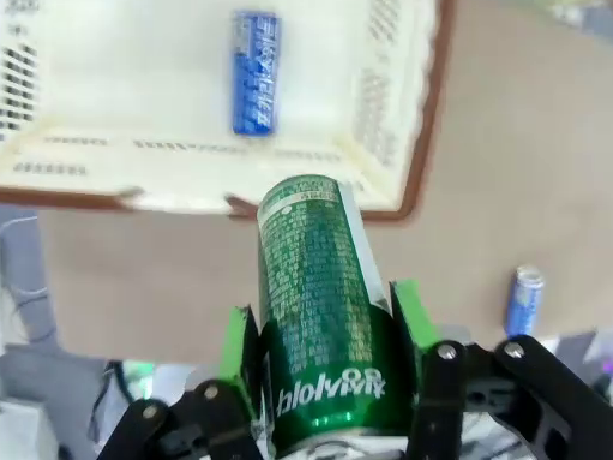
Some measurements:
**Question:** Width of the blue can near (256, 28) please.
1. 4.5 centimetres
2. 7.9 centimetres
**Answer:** 1. 4.5 centimetres

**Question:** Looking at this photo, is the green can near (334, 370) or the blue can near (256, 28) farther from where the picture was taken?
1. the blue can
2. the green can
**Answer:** 1. the blue can

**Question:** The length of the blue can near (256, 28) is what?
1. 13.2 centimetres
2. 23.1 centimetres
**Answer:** 1. 13.2 centimetres

